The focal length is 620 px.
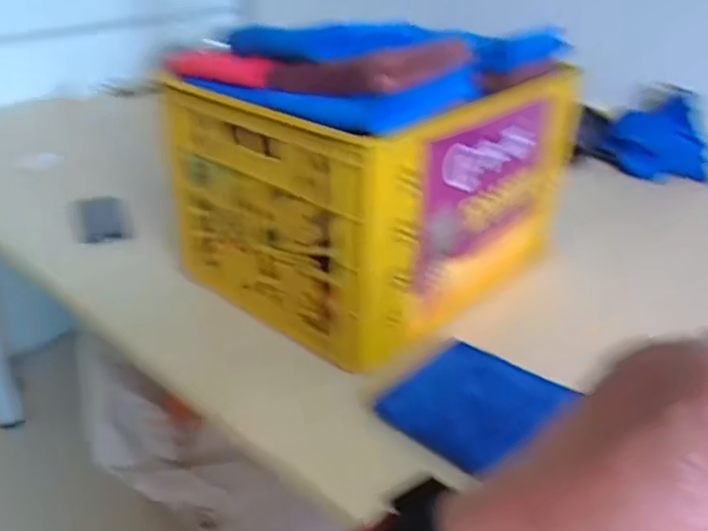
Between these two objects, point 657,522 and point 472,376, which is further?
point 472,376

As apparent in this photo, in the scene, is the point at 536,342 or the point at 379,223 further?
the point at 536,342

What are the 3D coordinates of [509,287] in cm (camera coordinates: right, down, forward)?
(42.1, 5.9, 170.4)

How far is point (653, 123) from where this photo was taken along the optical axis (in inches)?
59.24

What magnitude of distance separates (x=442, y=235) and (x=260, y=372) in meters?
0.285

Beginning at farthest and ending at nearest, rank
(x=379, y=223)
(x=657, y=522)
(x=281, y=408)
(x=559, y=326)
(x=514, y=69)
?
(x=559, y=326) > (x=514, y=69) > (x=281, y=408) > (x=379, y=223) > (x=657, y=522)

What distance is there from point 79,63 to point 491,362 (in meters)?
2.141

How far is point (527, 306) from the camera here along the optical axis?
1698 mm

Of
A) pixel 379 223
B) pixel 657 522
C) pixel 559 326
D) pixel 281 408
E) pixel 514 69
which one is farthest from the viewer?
pixel 559 326

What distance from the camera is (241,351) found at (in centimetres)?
77.3

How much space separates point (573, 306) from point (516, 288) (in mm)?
150

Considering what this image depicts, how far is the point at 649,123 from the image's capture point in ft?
4.964

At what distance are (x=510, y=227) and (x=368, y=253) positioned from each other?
0.327 m

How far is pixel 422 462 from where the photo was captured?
64.0 cm

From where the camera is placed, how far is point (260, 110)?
701 millimetres

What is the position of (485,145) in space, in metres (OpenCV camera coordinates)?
(0.159, -0.145, 0.761)

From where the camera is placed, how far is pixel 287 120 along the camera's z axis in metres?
0.683

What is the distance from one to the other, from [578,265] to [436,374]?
3.221 feet

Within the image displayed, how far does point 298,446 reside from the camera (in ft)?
2.339

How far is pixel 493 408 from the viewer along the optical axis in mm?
677

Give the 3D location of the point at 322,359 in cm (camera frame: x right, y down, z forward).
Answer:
(-3.7, 11.1, 72.8)

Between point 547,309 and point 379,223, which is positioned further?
point 547,309
